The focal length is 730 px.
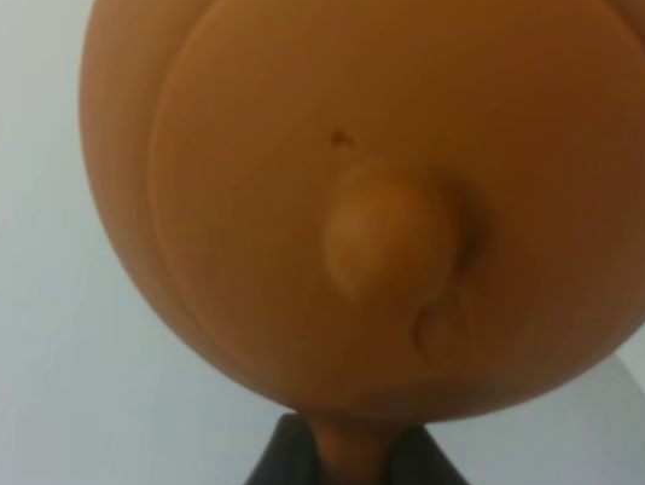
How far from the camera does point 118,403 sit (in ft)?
0.915

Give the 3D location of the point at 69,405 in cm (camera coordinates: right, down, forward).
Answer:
(-9.5, 6.1, 27.9)

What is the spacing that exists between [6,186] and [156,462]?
116 millimetres

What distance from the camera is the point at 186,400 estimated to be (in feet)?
0.915

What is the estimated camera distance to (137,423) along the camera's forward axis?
279mm

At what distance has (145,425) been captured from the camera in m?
0.279

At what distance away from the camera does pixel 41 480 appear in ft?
0.923

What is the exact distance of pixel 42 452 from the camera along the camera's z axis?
0.281 meters

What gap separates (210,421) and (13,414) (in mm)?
73

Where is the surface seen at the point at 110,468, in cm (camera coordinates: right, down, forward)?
(-8.0, 8.6, 28.1)

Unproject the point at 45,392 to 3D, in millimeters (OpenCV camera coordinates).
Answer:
(-104, 56, 278)

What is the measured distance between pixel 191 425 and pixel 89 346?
48 mm

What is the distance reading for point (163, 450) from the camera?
0.279 metres

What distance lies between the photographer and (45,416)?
27.9 cm

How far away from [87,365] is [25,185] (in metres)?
0.070

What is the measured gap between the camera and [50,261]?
275 mm
